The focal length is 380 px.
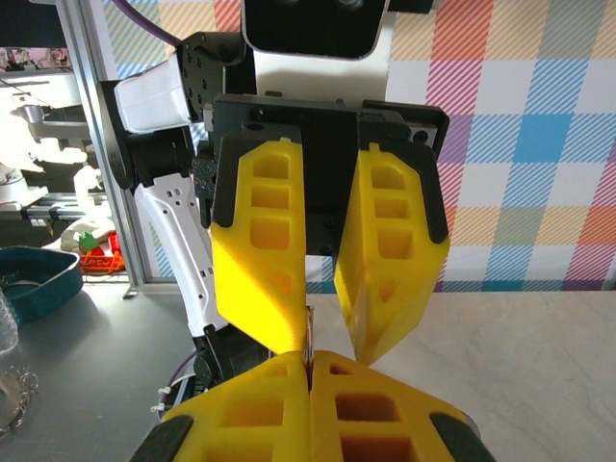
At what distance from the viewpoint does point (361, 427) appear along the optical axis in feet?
0.20

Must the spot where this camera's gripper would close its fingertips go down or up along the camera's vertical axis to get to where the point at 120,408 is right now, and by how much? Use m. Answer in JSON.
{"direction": "down", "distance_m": 0.211}

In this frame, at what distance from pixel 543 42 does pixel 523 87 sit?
0.07m

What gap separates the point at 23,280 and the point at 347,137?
915 millimetres

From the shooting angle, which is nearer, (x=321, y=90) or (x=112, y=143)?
(x=321, y=90)

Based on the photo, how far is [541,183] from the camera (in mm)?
717

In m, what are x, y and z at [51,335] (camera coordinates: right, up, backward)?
(-0.440, -0.180, -0.655)

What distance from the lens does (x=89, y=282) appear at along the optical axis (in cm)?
80.4

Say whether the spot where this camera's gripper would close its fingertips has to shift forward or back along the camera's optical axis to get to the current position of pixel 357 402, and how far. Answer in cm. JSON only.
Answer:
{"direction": "back", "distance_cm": 2.1}

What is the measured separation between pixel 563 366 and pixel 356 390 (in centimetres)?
67.0

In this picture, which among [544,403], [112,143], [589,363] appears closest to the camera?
[112,143]

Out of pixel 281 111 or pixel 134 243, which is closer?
pixel 281 111

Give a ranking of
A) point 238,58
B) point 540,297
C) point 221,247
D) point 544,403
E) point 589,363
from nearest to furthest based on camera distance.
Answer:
point 221,247 < point 238,58 < point 544,403 < point 589,363 < point 540,297

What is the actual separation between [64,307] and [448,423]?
0.83 meters

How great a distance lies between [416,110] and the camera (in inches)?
6.09

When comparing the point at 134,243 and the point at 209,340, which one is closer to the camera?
the point at 209,340

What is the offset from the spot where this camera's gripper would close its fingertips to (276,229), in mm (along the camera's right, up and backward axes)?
(-9, 36, -13)

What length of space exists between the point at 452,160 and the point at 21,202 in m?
1.20

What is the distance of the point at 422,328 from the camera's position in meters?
0.67

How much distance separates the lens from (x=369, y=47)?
0.12m

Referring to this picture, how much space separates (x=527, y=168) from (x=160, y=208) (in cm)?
65.0

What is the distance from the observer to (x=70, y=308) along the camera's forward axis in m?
0.72

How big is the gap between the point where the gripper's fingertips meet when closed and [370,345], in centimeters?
1.7

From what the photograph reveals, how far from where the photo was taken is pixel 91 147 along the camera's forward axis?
107.7cm

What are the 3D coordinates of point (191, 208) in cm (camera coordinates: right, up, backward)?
(-13.6, 2.9, -45.6)

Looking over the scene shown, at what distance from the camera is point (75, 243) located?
87.6 centimetres

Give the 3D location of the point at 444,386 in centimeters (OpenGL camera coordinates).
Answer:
(20.7, -22.7, -55.3)
